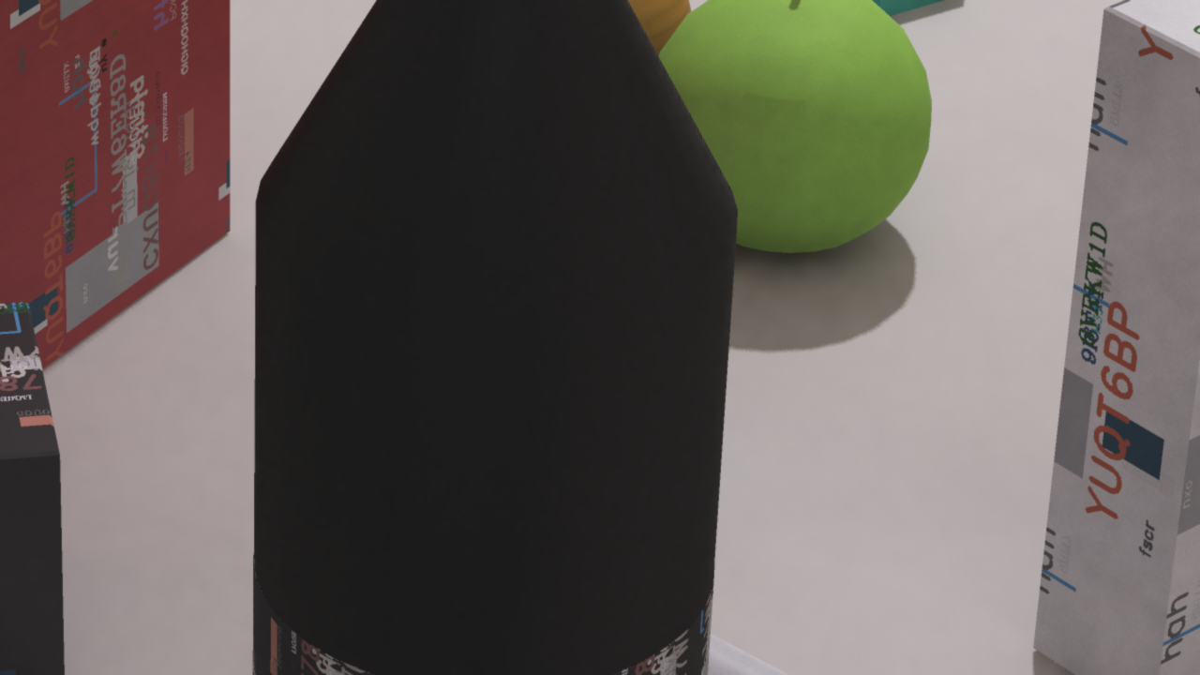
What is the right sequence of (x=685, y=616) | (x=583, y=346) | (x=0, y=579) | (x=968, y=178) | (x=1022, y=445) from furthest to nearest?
(x=968, y=178) > (x=1022, y=445) > (x=0, y=579) > (x=685, y=616) > (x=583, y=346)

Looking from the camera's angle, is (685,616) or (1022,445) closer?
(685,616)

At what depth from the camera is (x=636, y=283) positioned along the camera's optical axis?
2.690 feet

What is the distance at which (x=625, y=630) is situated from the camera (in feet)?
2.809

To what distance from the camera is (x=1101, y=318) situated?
108.6 centimetres

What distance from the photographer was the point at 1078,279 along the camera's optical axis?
1087 millimetres

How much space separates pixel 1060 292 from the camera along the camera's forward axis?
1292 millimetres

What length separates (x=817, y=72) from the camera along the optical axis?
1.260 metres

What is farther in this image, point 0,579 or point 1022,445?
point 1022,445

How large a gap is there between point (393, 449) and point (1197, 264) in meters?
0.286

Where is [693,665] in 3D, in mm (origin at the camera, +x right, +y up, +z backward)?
(18, -62, -881)

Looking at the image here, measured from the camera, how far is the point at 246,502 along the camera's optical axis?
1.185 meters

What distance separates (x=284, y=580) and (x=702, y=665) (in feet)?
0.274

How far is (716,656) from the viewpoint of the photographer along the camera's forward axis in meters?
1.091

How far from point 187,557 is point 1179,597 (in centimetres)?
24.8

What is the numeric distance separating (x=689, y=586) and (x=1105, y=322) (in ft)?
0.803

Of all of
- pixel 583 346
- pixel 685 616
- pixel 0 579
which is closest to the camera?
pixel 583 346

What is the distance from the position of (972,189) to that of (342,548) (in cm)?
52.4

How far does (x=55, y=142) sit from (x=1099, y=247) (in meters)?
0.288

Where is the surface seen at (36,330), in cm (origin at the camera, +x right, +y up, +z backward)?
(-14.8, 0.2, -122.5)

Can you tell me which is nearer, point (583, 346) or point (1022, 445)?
point (583, 346)

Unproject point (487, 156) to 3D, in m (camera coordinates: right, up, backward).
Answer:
(-0.020, 0.032, -0.811)

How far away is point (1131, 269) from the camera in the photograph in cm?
107.2
